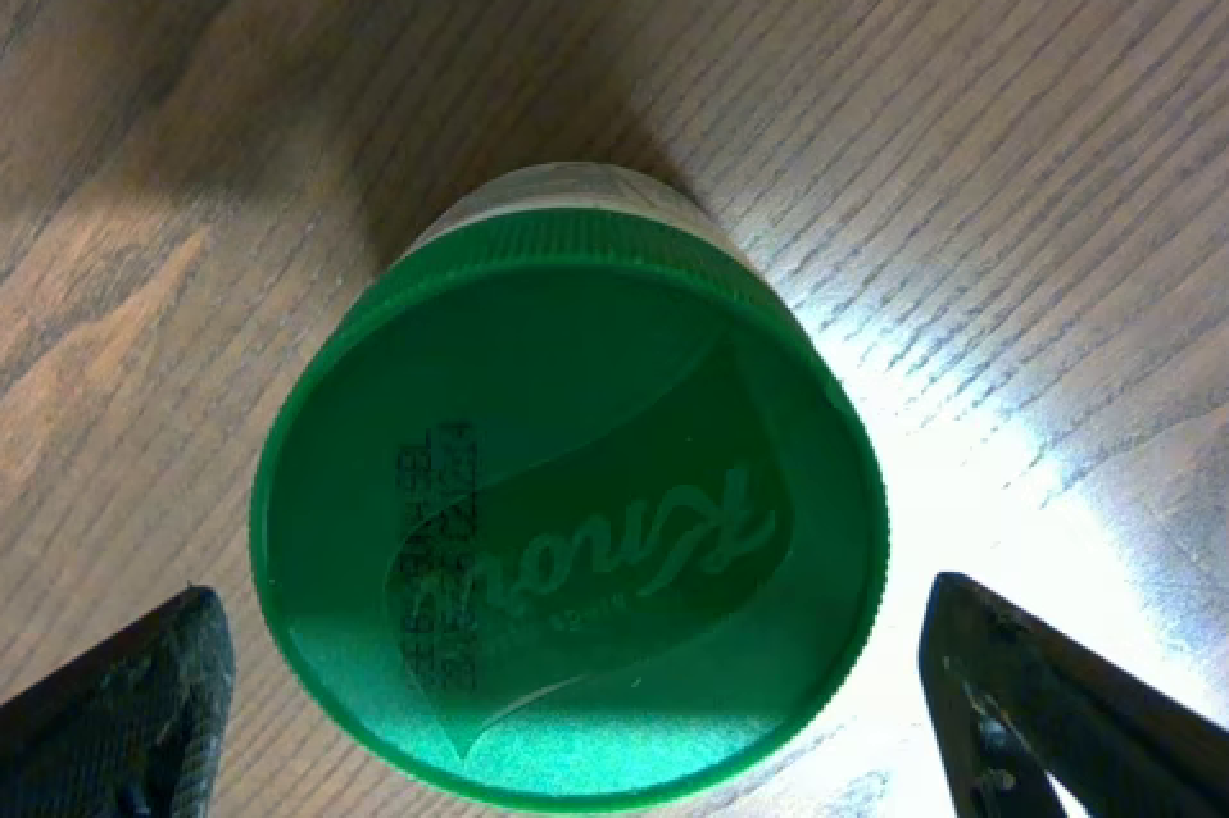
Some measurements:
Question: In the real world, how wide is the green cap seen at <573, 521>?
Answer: Just about 6.6 cm.

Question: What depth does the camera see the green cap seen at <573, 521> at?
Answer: 8.6 cm.

